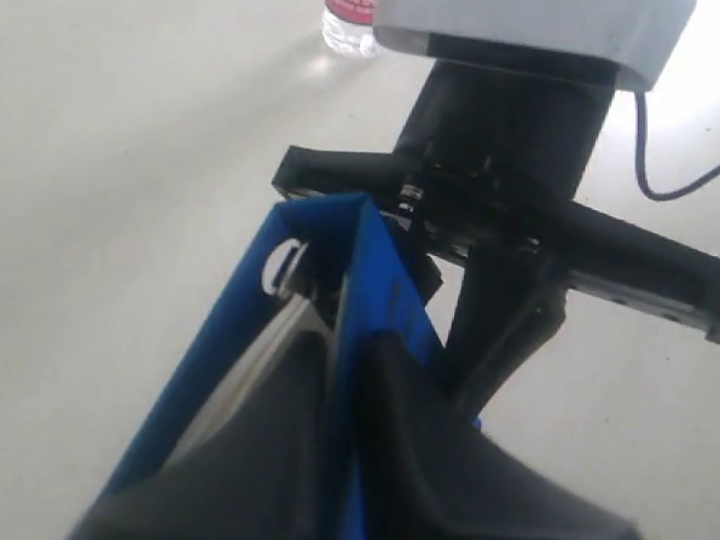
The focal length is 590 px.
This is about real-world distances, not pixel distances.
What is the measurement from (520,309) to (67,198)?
36.1cm

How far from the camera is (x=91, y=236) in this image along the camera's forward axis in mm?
401

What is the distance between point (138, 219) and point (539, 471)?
1.000 ft

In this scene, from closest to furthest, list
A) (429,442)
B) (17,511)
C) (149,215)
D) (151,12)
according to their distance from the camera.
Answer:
1. (429,442)
2. (17,511)
3. (149,215)
4. (151,12)

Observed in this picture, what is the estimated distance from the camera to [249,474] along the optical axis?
0.07 m

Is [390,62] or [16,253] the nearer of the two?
[16,253]

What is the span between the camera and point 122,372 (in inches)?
13.83

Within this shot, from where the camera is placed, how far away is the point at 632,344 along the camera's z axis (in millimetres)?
414

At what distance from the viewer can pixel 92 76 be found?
0.49m

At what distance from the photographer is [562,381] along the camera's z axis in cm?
38.9

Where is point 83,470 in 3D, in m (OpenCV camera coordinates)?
(-0.146, 0.105, 0.320)

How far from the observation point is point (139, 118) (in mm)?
467

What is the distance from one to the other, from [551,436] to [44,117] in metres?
0.43

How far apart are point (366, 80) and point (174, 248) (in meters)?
0.24

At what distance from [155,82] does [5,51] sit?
0.420ft

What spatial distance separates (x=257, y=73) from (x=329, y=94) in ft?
0.22

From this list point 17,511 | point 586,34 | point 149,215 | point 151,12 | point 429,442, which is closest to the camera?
point 429,442

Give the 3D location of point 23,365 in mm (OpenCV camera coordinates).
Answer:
(-194, 55, 347)

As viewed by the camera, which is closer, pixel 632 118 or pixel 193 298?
pixel 193 298

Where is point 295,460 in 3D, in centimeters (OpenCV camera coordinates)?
(-0.7, 2.2, 7.0)

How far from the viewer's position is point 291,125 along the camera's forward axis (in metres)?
0.49

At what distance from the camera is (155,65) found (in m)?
0.50
